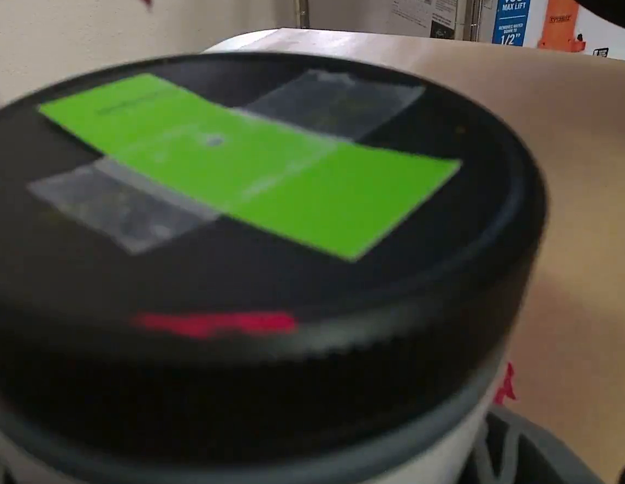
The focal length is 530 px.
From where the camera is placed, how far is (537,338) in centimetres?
14.3

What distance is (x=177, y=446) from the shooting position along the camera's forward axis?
0.151 feet

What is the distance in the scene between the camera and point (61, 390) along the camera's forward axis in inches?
1.74

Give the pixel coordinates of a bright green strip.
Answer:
[248,161]

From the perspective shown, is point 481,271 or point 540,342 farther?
point 540,342

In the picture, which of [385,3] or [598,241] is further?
[385,3]

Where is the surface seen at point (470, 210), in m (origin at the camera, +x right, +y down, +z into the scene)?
(0.016, -0.003, 0.056)

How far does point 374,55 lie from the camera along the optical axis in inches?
13.66

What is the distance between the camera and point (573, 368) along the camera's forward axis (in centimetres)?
13.5

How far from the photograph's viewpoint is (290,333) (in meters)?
0.043

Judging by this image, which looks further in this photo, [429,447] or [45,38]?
[45,38]

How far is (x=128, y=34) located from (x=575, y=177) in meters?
0.811

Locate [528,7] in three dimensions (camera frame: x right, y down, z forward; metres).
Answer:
(0.244, -0.261, 0.591)

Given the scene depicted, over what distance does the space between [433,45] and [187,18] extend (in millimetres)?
631

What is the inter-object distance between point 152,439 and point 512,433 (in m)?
0.063

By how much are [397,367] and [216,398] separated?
0.016m

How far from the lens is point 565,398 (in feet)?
0.417

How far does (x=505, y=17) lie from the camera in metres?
0.584
